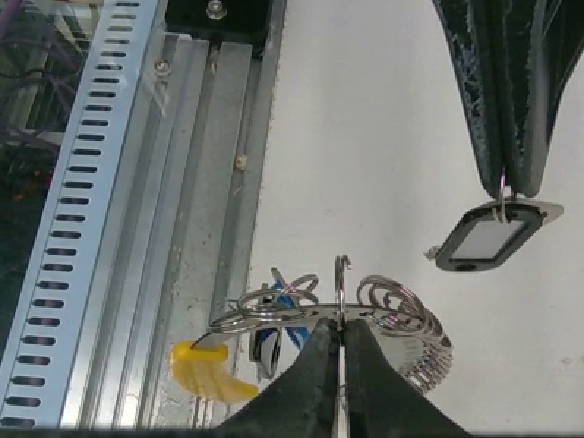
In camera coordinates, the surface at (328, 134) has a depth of 37.8 cm.
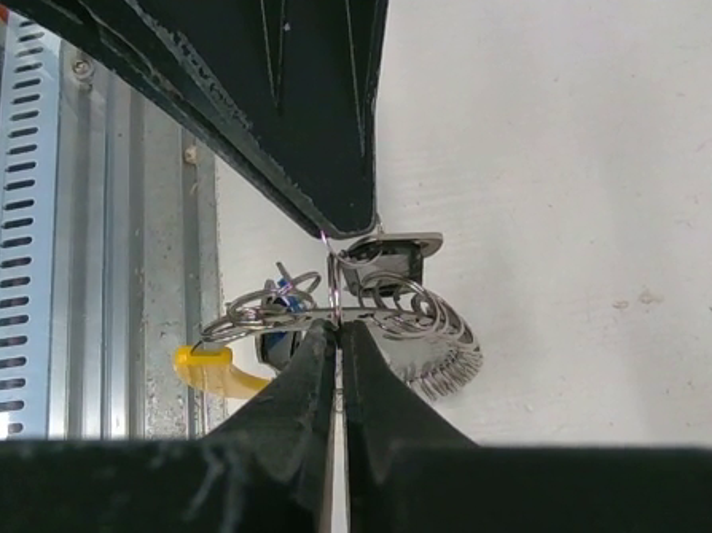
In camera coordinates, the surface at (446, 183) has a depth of 31.5 cm.
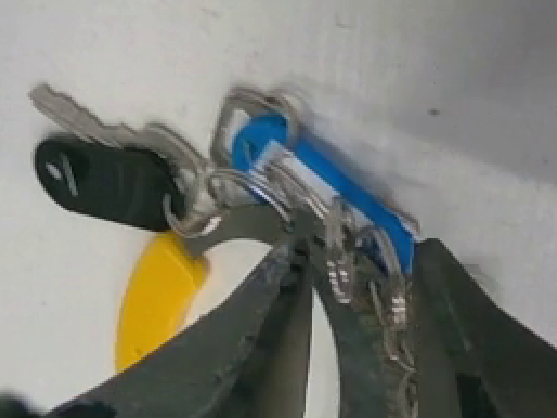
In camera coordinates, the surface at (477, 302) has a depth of 11.1 cm.
